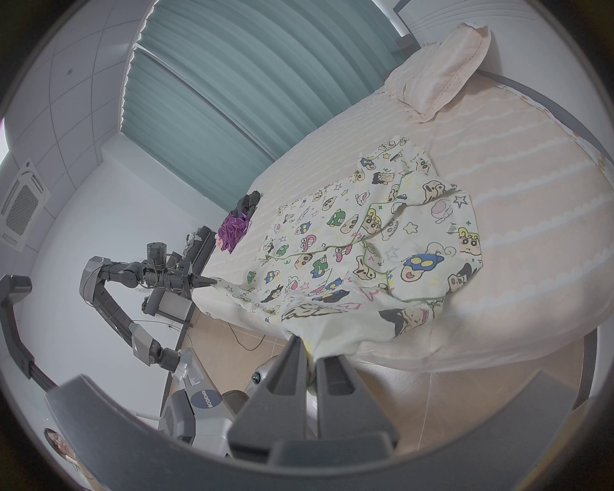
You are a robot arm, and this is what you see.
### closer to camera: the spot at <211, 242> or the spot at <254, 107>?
The spot at <254, 107>.

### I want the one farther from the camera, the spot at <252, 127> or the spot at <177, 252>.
The spot at <177, 252>.

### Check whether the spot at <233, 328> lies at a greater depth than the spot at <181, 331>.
No.

